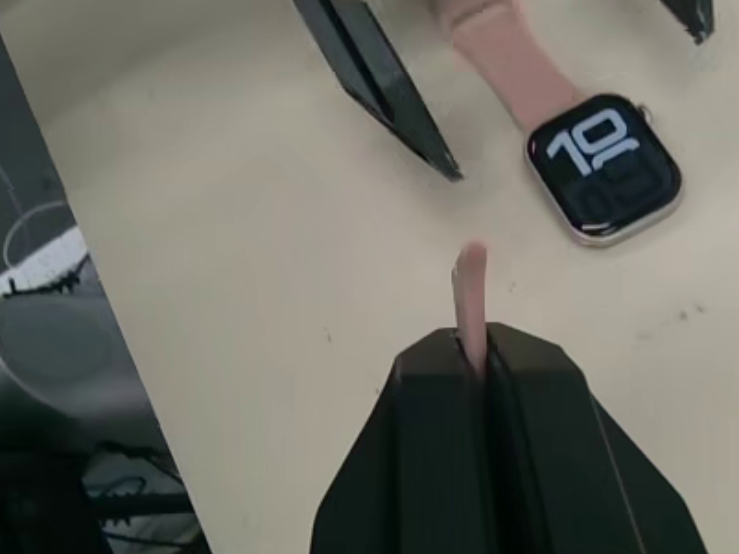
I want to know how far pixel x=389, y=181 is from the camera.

22.4 cm

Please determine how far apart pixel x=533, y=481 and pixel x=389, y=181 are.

16.7 cm

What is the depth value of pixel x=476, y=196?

21.3 cm

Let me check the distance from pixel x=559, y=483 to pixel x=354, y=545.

1.9 cm

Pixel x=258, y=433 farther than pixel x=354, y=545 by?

13.6 cm

